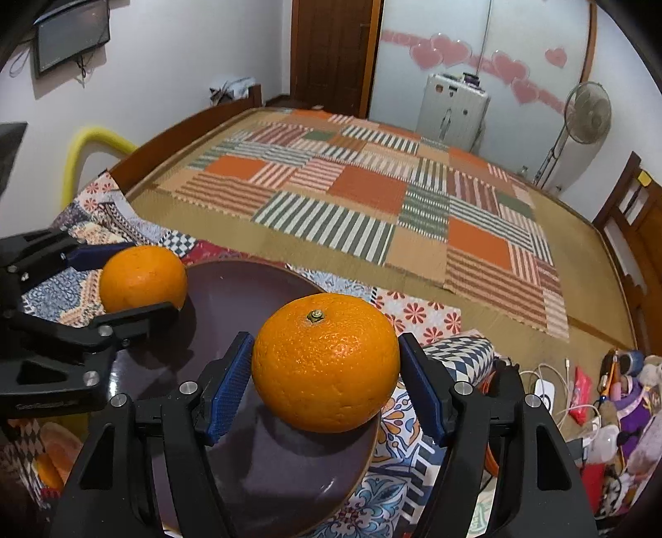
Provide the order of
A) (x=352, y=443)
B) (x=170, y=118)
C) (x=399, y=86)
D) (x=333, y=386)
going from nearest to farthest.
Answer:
(x=333, y=386)
(x=352, y=443)
(x=170, y=118)
(x=399, y=86)

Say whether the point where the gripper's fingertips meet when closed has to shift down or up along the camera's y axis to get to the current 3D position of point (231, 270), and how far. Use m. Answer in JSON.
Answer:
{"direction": "up", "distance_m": 0.039}

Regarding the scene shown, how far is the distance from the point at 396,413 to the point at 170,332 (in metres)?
0.166

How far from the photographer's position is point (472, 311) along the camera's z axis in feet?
1.355

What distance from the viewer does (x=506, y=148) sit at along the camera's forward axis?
1.325 metres

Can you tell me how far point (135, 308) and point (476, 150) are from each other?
2.032m

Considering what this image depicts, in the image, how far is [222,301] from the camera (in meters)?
0.175

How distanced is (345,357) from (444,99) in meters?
1.555

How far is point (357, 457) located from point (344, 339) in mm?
78

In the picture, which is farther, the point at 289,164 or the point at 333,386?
the point at 289,164

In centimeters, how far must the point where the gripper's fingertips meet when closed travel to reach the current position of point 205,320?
9.4

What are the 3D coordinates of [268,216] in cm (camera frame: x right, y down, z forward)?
(-11.8, -12.5, 53.5)

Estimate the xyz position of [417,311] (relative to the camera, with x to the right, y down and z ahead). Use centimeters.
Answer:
(15.9, 6.2, 40.9)

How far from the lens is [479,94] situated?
92.3 cm

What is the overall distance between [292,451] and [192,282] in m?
0.137

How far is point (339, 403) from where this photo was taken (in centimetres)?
8.3

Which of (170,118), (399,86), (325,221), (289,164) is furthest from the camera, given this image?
(399,86)

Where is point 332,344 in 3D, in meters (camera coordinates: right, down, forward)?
(0.003, 0.024, 0.088)

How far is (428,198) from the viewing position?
2.038ft

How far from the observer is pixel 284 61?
192.0 centimetres

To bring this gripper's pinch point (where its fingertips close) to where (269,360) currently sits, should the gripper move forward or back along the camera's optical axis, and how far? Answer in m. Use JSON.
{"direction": "back", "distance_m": 0.037}

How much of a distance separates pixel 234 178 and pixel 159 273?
58.5 centimetres

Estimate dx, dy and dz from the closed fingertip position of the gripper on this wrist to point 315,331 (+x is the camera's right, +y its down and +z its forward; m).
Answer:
(-0.004, -0.015, -0.036)

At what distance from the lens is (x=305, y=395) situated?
0.083 meters

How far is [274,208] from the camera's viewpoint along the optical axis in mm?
553

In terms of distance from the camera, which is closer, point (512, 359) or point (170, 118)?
point (512, 359)

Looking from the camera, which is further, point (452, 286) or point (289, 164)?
point (289, 164)
